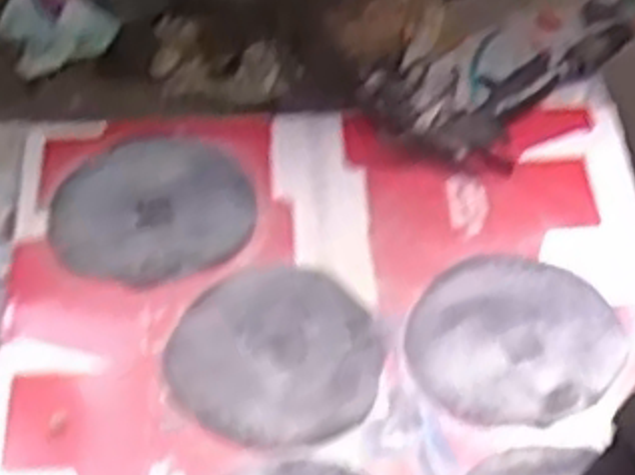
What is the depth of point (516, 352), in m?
0.780
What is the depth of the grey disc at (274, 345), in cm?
77.0
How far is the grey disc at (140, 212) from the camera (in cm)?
84.8
